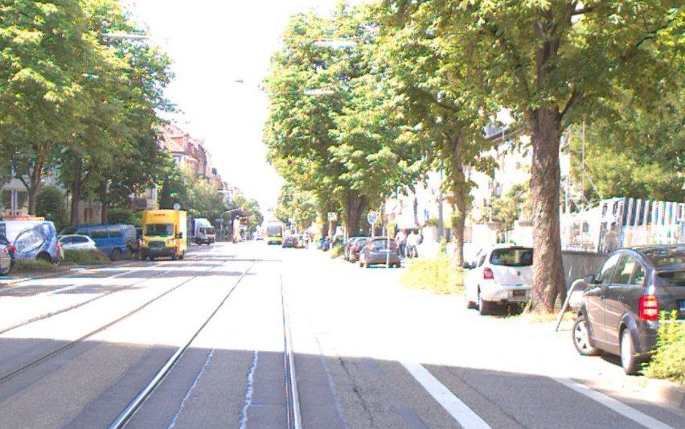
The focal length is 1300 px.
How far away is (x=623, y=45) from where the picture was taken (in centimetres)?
2376

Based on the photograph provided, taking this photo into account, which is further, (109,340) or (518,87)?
(518,87)

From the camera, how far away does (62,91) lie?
4382cm

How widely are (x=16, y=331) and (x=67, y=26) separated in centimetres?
2651

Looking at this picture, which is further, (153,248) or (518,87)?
(153,248)

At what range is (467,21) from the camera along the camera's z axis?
24748 millimetres

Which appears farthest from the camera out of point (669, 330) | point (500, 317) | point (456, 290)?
point (456, 290)

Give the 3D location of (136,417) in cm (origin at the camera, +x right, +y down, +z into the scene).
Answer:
(-182, 170, 1142)

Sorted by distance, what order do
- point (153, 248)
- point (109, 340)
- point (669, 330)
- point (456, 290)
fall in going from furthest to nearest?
point (153, 248)
point (456, 290)
point (109, 340)
point (669, 330)

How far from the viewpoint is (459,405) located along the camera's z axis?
12509mm

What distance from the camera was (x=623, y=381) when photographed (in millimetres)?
15829

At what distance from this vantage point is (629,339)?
1618 centimetres

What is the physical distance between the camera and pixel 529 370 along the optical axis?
16.7m

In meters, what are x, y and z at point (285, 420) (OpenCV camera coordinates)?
(-0.49, 1.67, 11.03)

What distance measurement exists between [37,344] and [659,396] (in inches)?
344

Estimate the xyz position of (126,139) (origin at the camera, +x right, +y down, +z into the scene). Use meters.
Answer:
(-11.89, -3.90, 71.15)

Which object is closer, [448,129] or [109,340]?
[109,340]

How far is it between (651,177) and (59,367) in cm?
4487

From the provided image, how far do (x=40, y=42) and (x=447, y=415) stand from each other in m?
34.8

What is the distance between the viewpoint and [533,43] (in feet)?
80.9

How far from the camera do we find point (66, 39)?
44.6 meters

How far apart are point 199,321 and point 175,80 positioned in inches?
2069

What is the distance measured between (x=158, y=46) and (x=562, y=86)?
50770 mm
